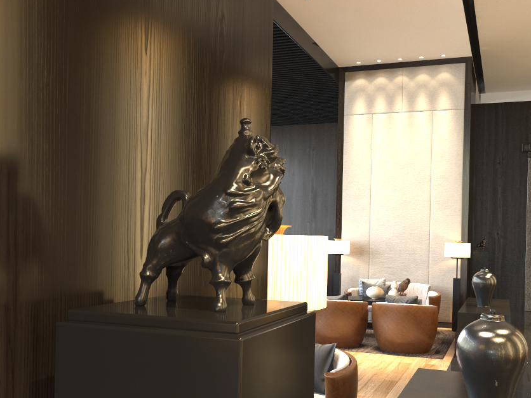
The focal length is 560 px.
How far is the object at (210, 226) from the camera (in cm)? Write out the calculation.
Edge pixels: (249, 119), (136, 305)
Actual span ≈ 27.7 cm
Span in the image = √((249 - 136)² + (305 - 119)²) = 218 px
Depth = focal length · actual span / span in the image = 560 · 27.7 / 218 = 71.2 cm
